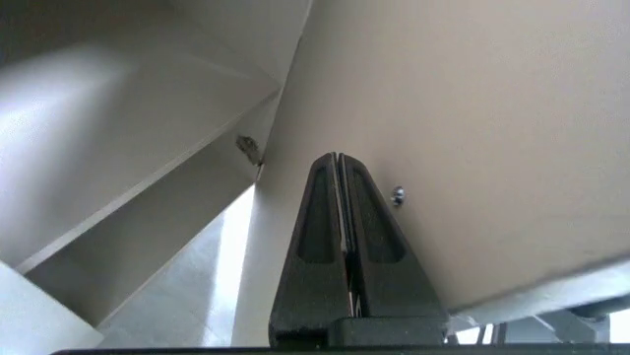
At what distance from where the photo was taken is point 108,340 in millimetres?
589

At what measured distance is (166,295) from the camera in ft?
2.162

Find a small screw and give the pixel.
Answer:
[398,195]

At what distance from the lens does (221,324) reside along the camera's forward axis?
65.4 cm

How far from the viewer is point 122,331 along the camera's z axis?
1.970 ft

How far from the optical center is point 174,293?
2.181ft
